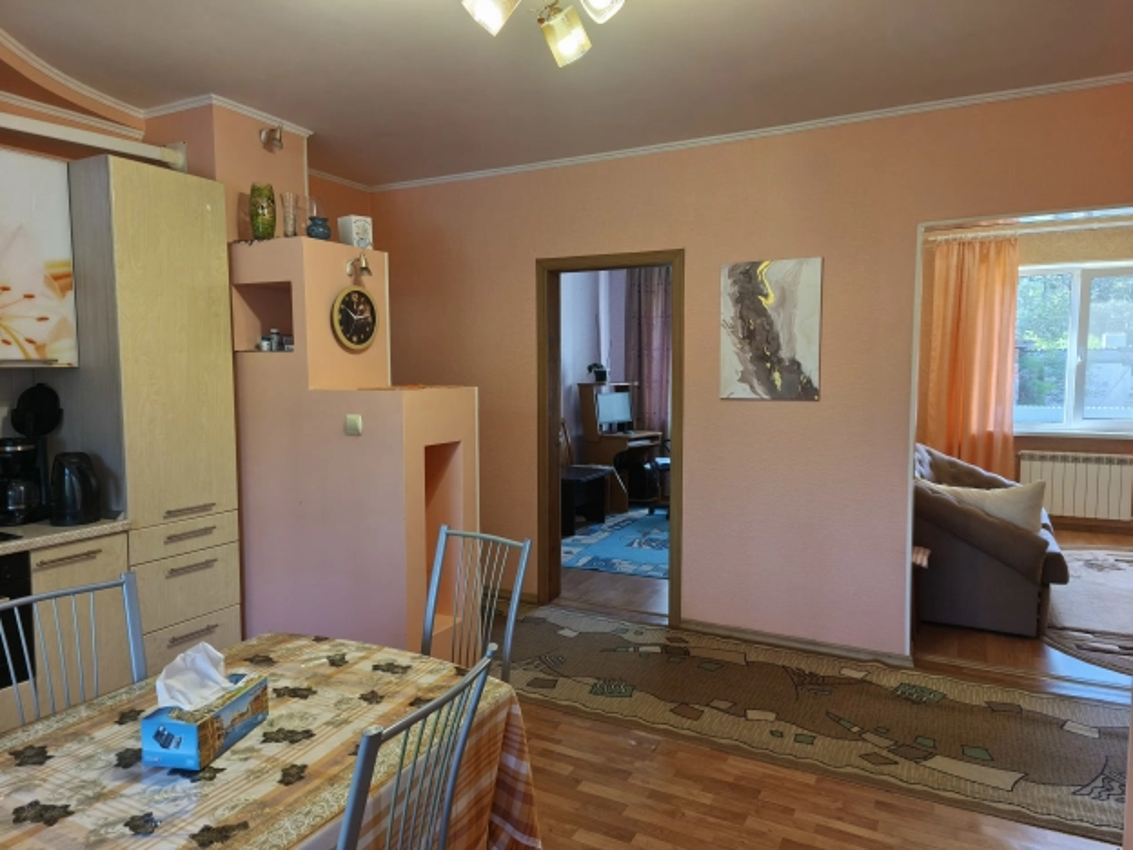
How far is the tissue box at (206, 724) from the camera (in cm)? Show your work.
Endpoints: (141, 756), (268, 699)
Physical size ≈ 26.8 cm
Size in the image = √((268 − 141)² + (756 − 699)²) = 139 px
Focal length ≈ 750 px
Distance from the camera = focal length × physical size ÷ size in the image = 750 × 26.8 ÷ 139 = 144.6 cm
